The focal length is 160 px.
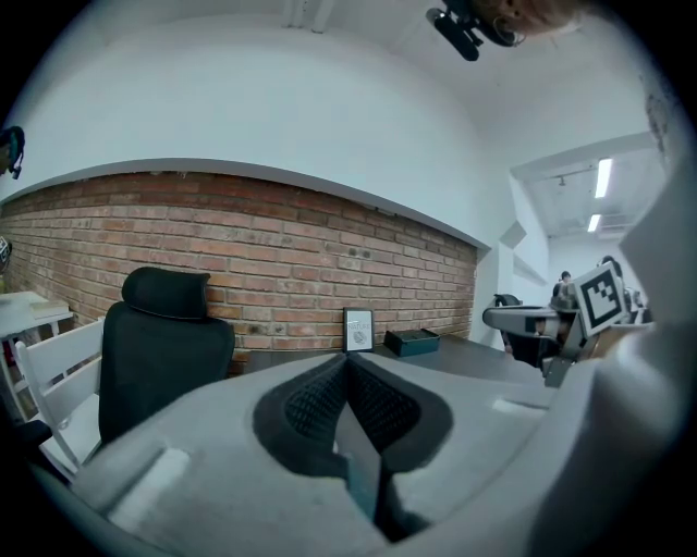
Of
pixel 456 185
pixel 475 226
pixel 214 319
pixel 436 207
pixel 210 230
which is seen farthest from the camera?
pixel 475 226

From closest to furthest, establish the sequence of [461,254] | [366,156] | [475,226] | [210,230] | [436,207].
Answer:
[210,230]
[366,156]
[436,207]
[475,226]
[461,254]

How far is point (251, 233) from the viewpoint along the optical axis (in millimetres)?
570

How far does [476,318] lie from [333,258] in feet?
4.21

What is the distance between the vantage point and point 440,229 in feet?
2.88

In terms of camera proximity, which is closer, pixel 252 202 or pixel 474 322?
pixel 252 202

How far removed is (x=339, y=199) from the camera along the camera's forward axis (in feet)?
2.31

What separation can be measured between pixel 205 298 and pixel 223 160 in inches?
17.69

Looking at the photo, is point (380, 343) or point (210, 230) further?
point (380, 343)

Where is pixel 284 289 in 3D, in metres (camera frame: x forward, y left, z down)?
(0.625, 0.247, 0.059)

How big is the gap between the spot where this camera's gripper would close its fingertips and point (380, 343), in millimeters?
772

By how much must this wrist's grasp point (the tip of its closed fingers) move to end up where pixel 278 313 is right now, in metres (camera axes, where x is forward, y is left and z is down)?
(0.505, 0.281, 0.101)

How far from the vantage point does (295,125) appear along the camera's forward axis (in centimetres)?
48.1

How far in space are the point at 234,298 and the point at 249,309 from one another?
0.235 feet

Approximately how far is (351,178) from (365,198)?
0.11 meters

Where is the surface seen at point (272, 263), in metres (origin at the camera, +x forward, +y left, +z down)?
(0.606, 0.289, -0.043)

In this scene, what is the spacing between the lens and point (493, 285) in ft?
3.41

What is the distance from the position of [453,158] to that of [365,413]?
134.8 centimetres

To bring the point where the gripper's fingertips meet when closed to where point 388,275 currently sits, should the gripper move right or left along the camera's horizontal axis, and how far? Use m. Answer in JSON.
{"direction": "right", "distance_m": 0.198}

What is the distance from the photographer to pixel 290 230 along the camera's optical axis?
629 mm

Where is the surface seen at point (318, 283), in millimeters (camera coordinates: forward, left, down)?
(678, 120, 35)

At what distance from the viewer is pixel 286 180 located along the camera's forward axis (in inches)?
21.63

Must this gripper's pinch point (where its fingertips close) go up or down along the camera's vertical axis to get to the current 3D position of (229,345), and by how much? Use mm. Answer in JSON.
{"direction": "down", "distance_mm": 147}

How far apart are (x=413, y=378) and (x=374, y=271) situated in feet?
2.36

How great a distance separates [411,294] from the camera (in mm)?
877

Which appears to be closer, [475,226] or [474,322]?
[475,226]

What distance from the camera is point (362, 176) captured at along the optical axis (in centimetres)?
59.3
